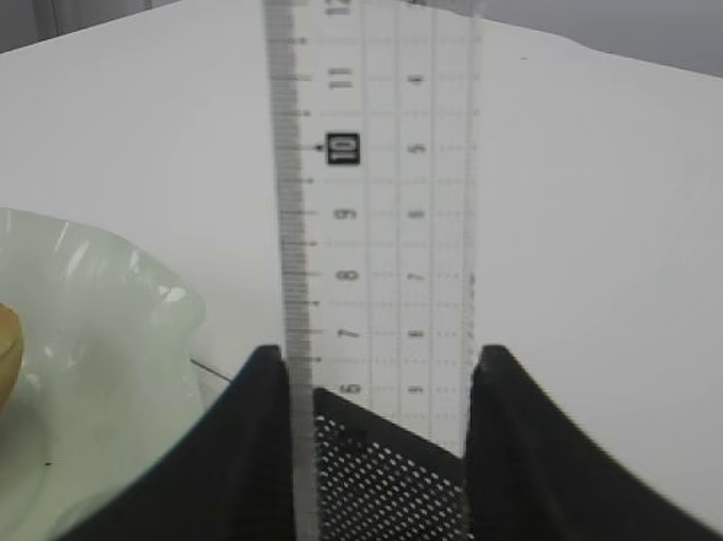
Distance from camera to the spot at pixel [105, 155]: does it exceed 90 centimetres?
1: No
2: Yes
1: No
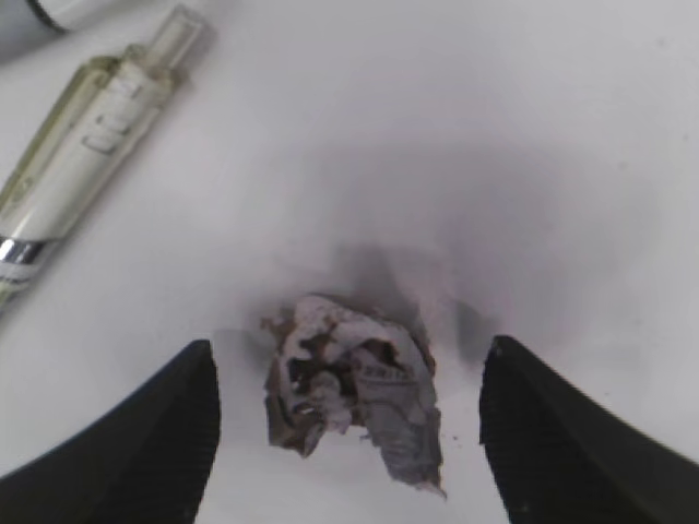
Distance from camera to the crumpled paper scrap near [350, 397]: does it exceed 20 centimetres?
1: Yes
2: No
2: No
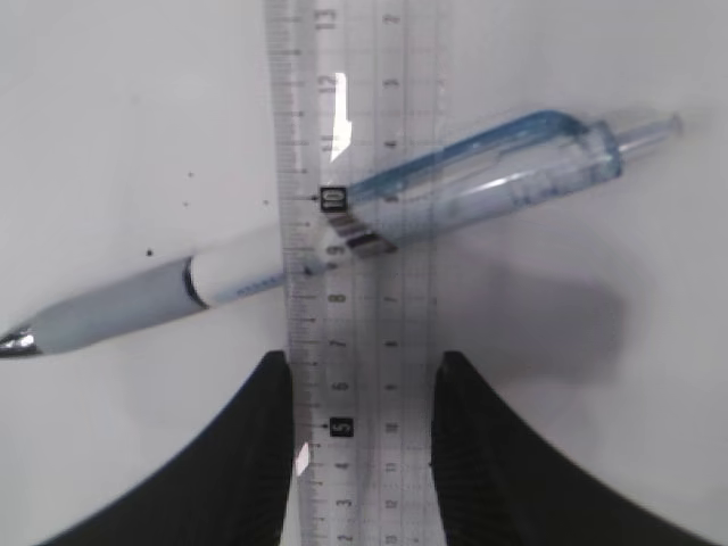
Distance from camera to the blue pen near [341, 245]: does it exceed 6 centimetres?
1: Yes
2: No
1: Yes
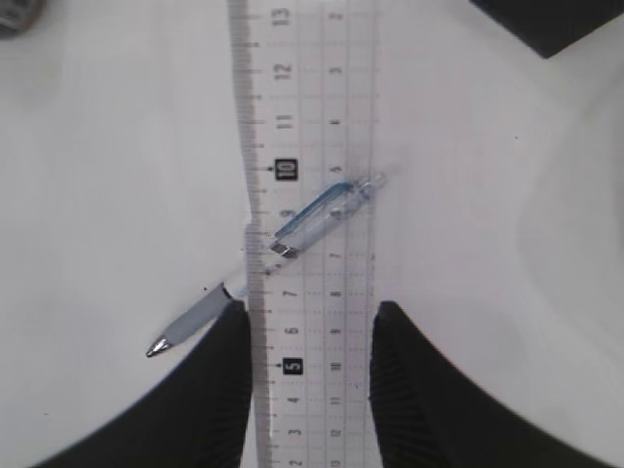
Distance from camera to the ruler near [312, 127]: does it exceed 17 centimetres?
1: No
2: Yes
1: No
